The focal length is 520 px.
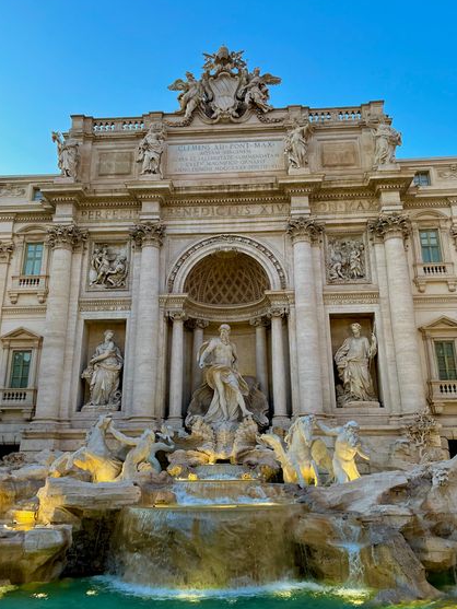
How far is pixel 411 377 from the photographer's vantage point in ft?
58.0

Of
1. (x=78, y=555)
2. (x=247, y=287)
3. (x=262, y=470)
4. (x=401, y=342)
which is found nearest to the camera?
(x=78, y=555)

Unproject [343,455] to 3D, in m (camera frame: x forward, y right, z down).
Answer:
(13.85, 3.07, 4.02)

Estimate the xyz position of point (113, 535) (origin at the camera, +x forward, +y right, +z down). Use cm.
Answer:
(1140, -251, 501)

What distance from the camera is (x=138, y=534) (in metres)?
10.5

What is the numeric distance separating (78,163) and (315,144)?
32.1 feet

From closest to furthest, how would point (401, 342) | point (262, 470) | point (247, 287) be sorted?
1. point (262, 470)
2. point (401, 342)
3. point (247, 287)

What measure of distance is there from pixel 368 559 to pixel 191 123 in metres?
18.0

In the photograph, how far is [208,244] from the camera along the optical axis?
20376 millimetres

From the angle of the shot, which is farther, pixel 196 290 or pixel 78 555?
pixel 196 290

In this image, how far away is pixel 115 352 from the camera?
64.0ft

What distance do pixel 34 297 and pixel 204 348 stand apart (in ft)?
24.4

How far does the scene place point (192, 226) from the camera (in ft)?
67.3

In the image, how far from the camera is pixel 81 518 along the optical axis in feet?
37.7

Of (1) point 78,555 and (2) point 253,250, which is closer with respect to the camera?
(1) point 78,555

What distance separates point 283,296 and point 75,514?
10657mm

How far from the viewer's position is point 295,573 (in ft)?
34.1

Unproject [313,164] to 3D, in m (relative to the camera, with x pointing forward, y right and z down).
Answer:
(21.11, 3.46, -5.72)

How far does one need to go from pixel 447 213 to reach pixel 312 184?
5.83 metres

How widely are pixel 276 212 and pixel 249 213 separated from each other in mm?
1038

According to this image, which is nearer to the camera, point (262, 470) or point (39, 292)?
point (262, 470)

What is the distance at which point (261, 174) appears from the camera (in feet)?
69.0

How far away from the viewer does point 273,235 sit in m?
20.3
